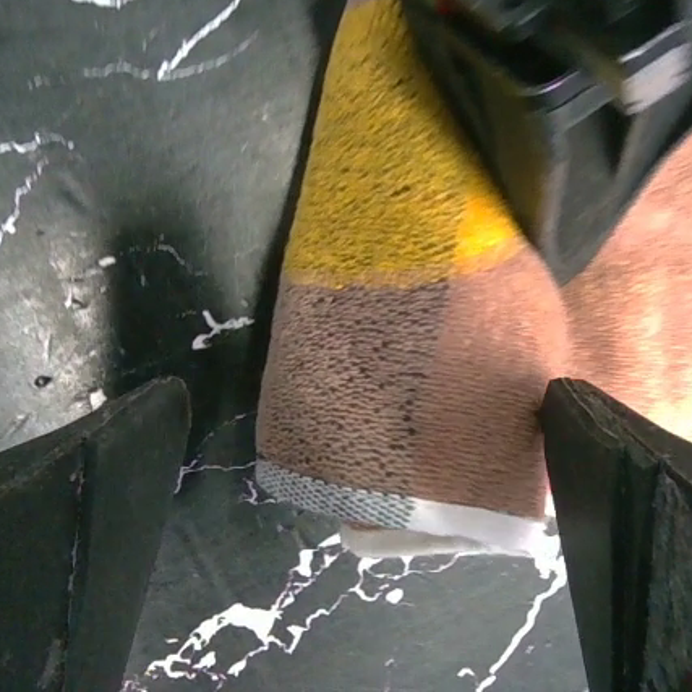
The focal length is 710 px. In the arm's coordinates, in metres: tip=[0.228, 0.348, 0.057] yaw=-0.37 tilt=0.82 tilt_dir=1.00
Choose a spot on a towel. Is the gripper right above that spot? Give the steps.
Towel: pixel (428, 334)
Going straight down, the gripper lands at: (363, 391)
Error right in the picture ≈ 0.012 m
Error up in the picture ≈ 0.012 m
Picture right, in the arm's axes = (cos(yaw), sin(yaw)) = (cos(-0.37), sin(-0.37)) = (0.932, -0.362)
Picture up, in the arm's axes = (-sin(yaw), cos(yaw)) = (0.362, 0.932)
Move = error right * picture right + error up * picture up = 0.012 * (0.932, -0.362) + 0.012 * (0.362, 0.932) = (0.016, 0.007) m
Goal = tip + move = (0.228, 0.348) + (0.016, 0.007) = (0.244, 0.355) m
Distance to move = sqrt(0.016^2 + 0.007^2) = 0.017 m
Lined up (within 0.02 m)? 0.017 < 0.02, so yes
